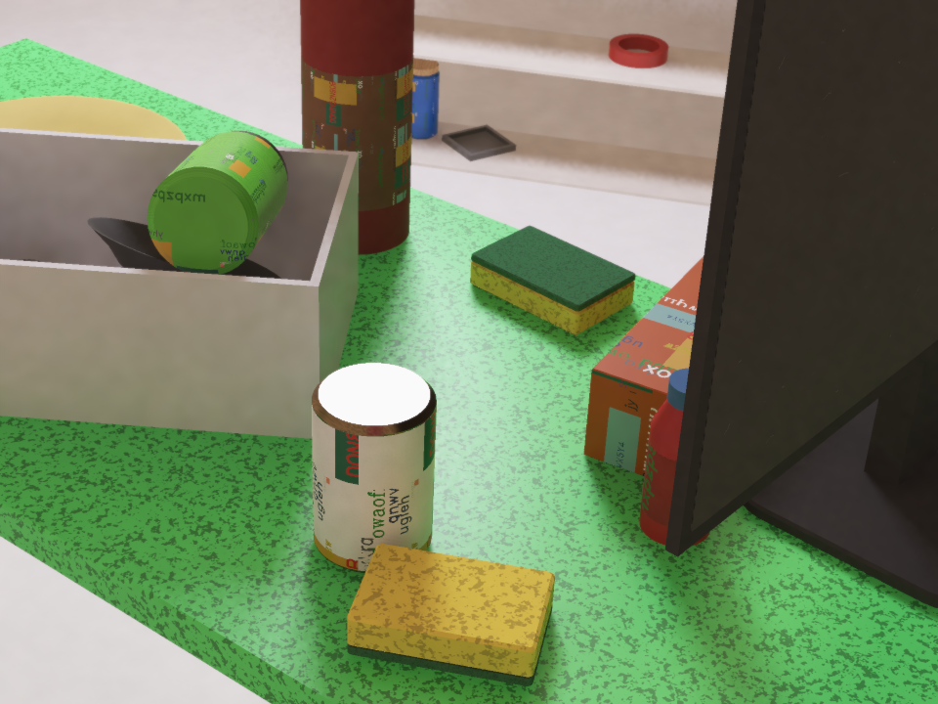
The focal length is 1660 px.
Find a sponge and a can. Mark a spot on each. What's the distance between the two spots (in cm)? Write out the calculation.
Sponge: pixel (451, 614), depth ~ 93.9 cm
Can: pixel (372, 462), depth ~ 96.1 cm
Difference in the image plane ~ 9.6 cm
Depth difference = 96.1 - 93.9 = 2.2 cm
Total distance = sqrt(difference in the image plane**2 + depth difference**2) = sqrt(9.6**2 + 2.2**2) = 9.8 cm
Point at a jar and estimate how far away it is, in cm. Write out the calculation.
Position in the image: (218, 202)
Opposite edges: (181, 163), (258, 241)
Apparent span = sqrt((258 - 181)**2 + (241 - 163)**2) = 110 px
Actual span ~ 7.1 cm
Distance from the camera = focal length * actual span / apparent span = 1660 * 7.1 / 110 = 107.1 cm
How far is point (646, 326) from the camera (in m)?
1.13
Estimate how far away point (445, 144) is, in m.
3.24
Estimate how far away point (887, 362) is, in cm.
95.9
